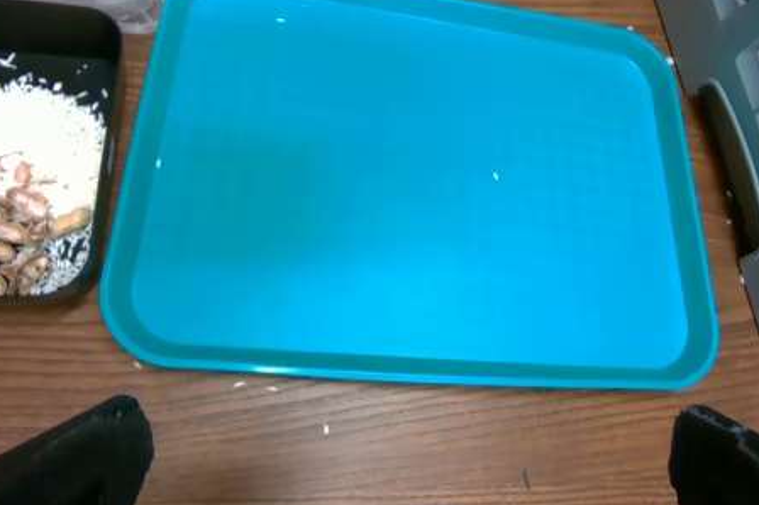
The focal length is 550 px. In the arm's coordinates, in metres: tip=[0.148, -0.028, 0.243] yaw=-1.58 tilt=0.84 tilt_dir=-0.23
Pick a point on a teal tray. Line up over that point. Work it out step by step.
Teal tray: pixel (410, 180)
Where the gripper would land: (308, 434)
Offset right in the image ≈ 0.060 m
Offset up in the image ≈ 0.171 m
Image right, in the arm's axes = (cos(yaw), sin(yaw)) = (cos(-1.58), sin(-1.58)) = (-0.009, -1.000)
Image up, in the arm's axes = (-sin(yaw), cos(yaw)) = (1.000, -0.009)
Move = offset right × image right + offset up × image up = 0.060 × (-0.009, -1.000) + 0.171 × (1.000, -0.009) = (0.170, -0.062) m
New position = tip + move = (0.148, -0.028) + (0.170, -0.062) = (0.318, -0.090) m
Length of the move = √(0.170² + (-0.062)²) = 0.181 m
Lined up already (within 0.02 m)? 0.181 ≥ 0.02, so no
